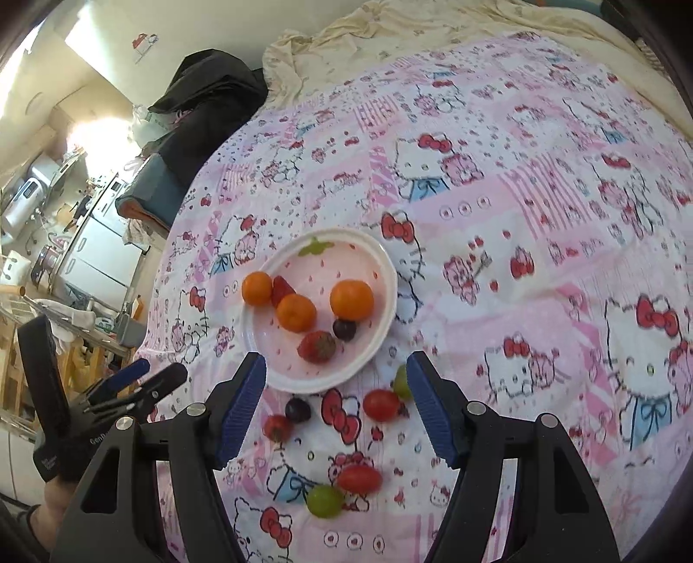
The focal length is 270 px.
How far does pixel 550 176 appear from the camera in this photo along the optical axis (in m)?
0.206

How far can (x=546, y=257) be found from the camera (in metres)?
0.189

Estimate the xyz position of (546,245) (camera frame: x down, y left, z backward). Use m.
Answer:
(-0.040, -0.198, -0.191)

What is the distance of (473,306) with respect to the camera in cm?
22.2

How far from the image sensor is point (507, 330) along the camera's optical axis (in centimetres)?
19.1

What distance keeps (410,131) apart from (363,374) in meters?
0.355

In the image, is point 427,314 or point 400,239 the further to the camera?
point 400,239

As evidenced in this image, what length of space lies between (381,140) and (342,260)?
0.726 ft

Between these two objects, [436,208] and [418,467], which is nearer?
[418,467]

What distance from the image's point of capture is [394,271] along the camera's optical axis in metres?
0.258

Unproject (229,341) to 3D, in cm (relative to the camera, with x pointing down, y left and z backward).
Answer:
(7.6, 15.0, -35.3)

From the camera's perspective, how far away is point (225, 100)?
0.855m

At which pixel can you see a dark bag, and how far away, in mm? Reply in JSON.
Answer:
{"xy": [208, 100], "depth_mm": 813}

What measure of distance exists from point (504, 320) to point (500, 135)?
25.7 cm

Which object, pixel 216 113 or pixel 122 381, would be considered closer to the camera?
pixel 122 381

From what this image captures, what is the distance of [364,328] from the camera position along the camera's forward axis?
273 mm

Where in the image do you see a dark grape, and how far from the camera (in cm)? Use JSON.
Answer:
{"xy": [345, 328], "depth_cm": 27.2}

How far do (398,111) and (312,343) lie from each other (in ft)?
1.364

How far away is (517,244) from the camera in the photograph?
0.692 ft

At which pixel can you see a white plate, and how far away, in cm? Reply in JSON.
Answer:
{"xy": [381, 277], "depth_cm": 27.9}
